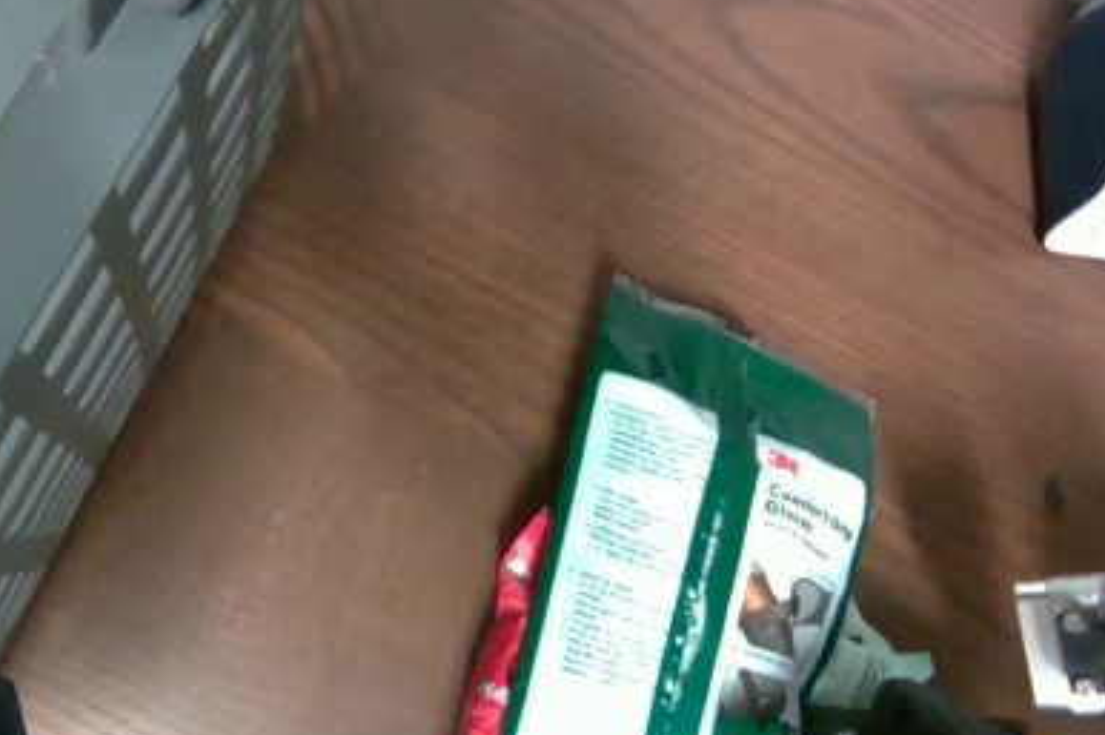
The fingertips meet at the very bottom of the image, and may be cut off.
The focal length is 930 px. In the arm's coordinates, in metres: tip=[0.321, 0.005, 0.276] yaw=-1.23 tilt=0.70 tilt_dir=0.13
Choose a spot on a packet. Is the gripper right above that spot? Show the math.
Packet: pixel (717, 490)
Where the gripper would land: (302, 643)
Error right in the image ≈ 0.155 m
Error up in the image ≈ 0.061 m
Image right, in the arm's axes = (cos(yaw), sin(yaw)) = (cos(-1.23), sin(-1.23)) = (0.334, -0.942)
Image up, in the arm's axes = (-sin(yaw), cos(yaw)) = (0.942, 0.334)
Move = error right * image right + error up * image up = 0.155 * (0.334, -0.942) + 0.061 * (0.942, 0.334) = (0.109, -0.126) m
Goal = tip + move = (0.321, 0.005) + (0.109, -0.126) = (0.430, -0.121) m
Length of the move = sqrt(0.109^2 + (-0.126)^2) = 0.167 m
Lined up (within 0.02 m)? 0.167 >= 0.02, so no
